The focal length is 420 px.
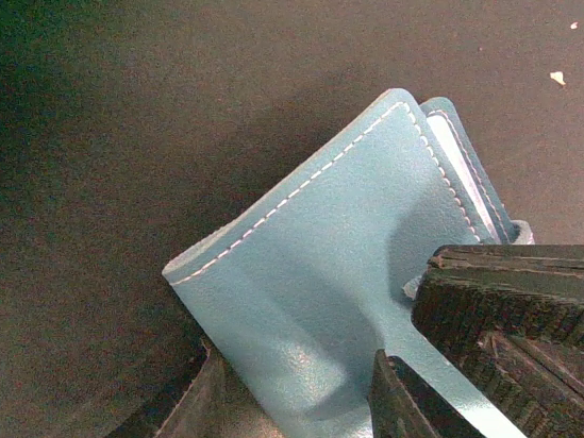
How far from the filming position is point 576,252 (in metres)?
0.077

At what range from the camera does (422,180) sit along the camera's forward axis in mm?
99

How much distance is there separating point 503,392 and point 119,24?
0.111m

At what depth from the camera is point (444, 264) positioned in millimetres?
85

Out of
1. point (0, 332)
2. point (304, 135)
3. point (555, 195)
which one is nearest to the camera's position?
point (0, 332)

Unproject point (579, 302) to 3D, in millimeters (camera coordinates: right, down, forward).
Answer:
(45, 13, 66)

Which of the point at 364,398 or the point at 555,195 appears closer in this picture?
the point at 364,398

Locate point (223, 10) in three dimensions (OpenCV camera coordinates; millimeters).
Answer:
(-16, -49, 102)

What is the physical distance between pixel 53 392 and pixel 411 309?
8.2 cm

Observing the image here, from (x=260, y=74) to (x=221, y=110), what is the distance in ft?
0.043

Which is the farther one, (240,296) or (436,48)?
(436,48)

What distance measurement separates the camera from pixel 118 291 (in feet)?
0.311

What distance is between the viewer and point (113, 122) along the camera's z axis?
0.094 metres

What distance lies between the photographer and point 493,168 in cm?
13.0

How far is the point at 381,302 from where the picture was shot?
98 mm

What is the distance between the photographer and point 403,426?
68 mm

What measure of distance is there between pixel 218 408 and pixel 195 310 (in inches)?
0.87

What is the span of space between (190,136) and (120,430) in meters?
0.063

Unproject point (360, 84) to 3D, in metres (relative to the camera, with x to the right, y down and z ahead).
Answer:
(0.018, -0.035, 0.114)

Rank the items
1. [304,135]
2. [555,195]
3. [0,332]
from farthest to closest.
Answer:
[555,195] > [304,135] > [0,332]

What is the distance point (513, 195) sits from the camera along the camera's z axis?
133 millimetres

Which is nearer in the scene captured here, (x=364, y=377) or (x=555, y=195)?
(x=364, y=377)

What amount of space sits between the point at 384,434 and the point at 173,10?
10.2cm
